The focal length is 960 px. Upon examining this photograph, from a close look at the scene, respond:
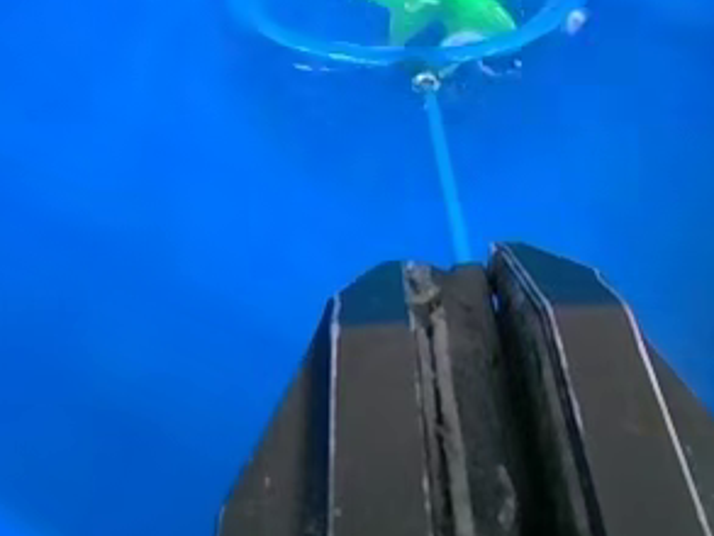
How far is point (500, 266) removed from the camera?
8.3 cm

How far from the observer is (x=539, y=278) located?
7.7 centimetres

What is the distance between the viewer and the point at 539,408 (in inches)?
2.65

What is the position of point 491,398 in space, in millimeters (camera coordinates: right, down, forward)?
(10, 10, 70)

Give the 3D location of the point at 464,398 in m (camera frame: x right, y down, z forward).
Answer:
(0.008, 0.009, 0.070)

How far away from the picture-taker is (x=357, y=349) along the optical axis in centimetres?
7.1

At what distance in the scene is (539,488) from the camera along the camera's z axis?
0.214 ft

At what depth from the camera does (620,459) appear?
61 mm

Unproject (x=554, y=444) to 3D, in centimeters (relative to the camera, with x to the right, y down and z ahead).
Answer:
(1.3, 1.2, 6.4)

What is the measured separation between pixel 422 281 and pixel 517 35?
0.12m

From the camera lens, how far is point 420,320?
0.245 ft

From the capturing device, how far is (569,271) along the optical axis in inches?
3.10

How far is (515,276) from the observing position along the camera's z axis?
0.08 m
